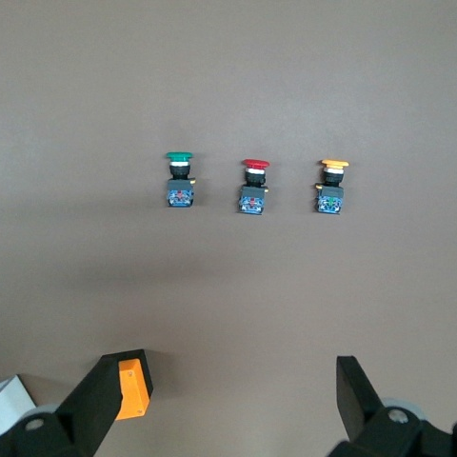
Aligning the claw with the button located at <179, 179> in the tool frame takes 4 in left and 4 in up.
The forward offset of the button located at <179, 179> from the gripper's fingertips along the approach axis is 15 in.
